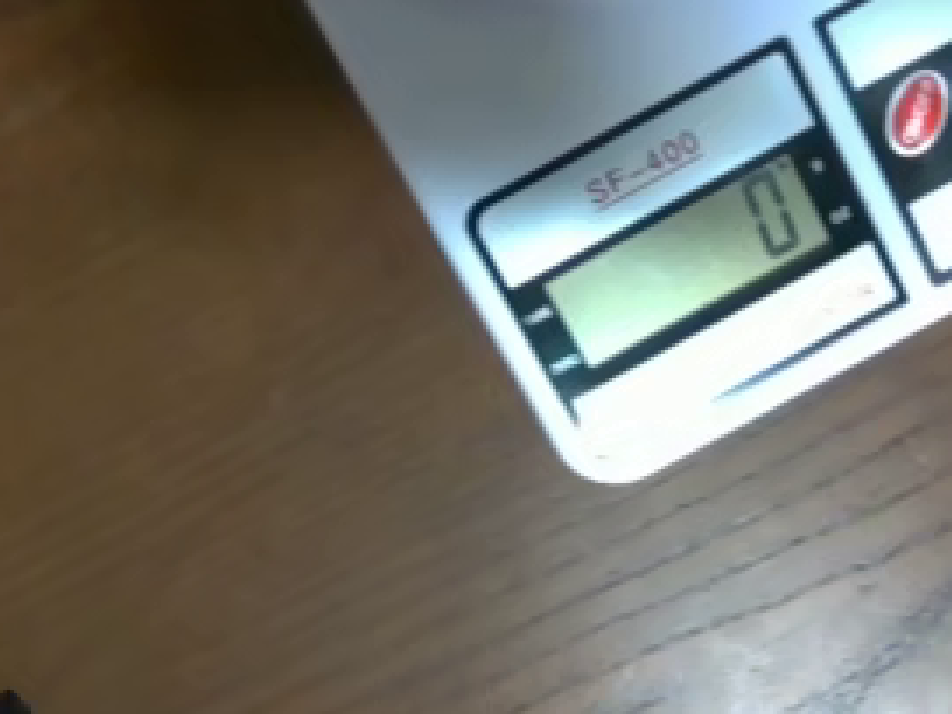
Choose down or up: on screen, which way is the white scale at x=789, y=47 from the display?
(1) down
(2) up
2
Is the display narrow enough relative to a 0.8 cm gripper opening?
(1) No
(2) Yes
1
